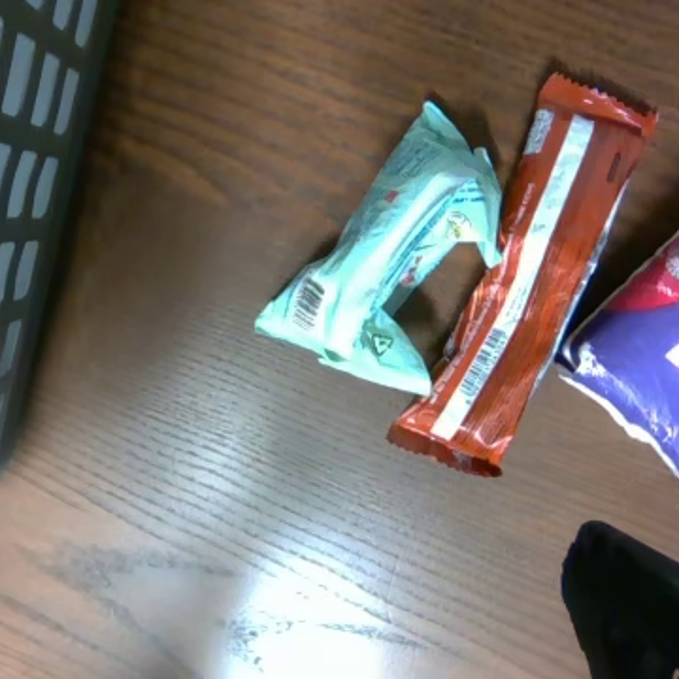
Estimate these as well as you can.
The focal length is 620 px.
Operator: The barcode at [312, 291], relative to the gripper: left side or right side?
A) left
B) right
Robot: B) right
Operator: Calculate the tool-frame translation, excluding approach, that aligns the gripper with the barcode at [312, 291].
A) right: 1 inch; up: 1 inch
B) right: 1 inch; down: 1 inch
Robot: B) right: 1 inch; down: 1 inch
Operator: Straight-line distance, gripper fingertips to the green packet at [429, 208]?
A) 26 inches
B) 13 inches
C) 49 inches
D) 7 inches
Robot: D) 7 inches
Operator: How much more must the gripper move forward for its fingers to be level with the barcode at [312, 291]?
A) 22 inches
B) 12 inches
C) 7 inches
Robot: C) 7 inches
